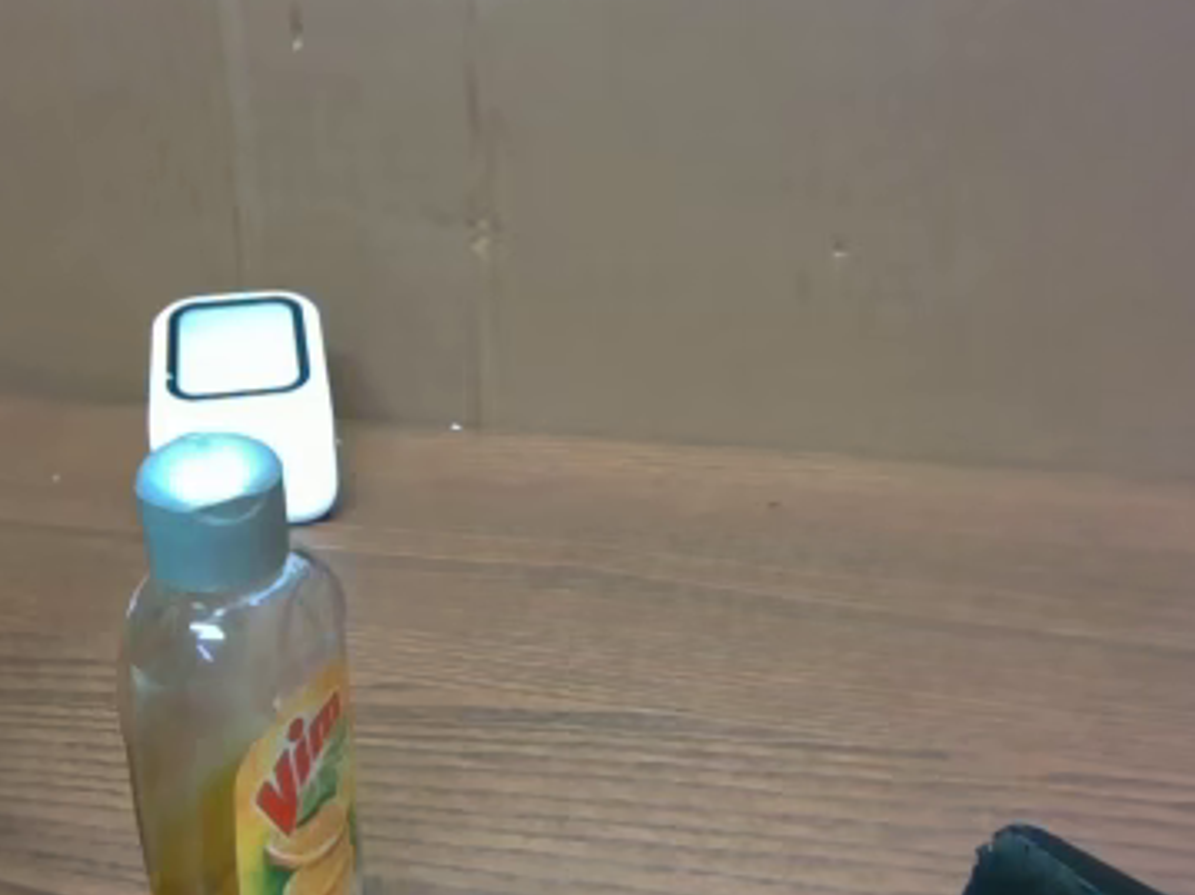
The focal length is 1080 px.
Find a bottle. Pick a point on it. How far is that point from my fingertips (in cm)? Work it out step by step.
Where the fingertips would meet: at (450, 877), depth ≈ 9.5 cm
Bottle: at (238, 690), depth ≈ 23.4 cm
Ahead = object depth - fingertip depth = 23.4 - 9.5 = 13.9 cm
Right of the fingertips ≈ -4.6 cm
Down from the fingertips ≈ 1.0 cm
Straight-line distance = √(ahead² + right² + down²) = √(13.9² + (-4.6)² + 1.0²) = 14.7 cm
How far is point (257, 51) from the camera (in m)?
0.60
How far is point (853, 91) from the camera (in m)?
0.53
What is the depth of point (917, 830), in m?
0.35
